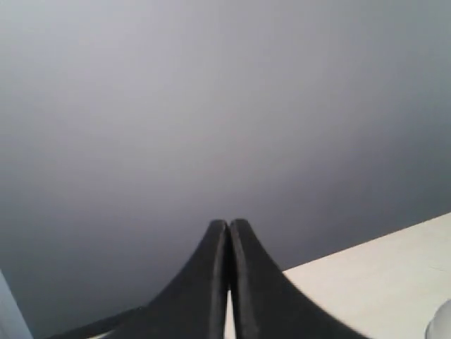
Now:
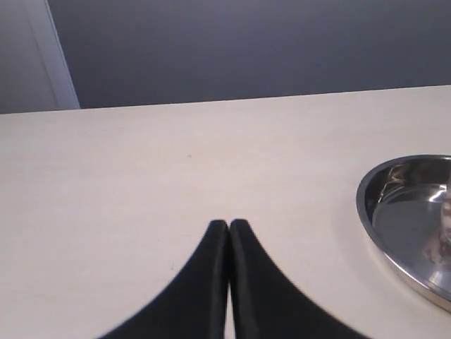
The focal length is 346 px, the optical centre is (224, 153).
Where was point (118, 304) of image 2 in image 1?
out of view
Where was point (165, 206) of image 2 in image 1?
out of view
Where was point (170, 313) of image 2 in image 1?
on the gripper
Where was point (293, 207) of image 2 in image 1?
out of view
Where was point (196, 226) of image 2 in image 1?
out of view
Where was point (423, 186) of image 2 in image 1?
out of view
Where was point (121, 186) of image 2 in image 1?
out of view
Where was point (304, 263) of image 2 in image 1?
out of view
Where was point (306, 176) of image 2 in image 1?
out of view
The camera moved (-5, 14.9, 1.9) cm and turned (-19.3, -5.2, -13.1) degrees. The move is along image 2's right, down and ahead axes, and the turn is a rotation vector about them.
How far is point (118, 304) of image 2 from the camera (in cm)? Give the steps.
Match in image 1: out of view, so can't triangulate
Depth ~ 32.4 cm
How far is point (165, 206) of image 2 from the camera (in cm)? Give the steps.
Match in image 1: out of view, so can't triangulate
Depth ~ 43.5 cm
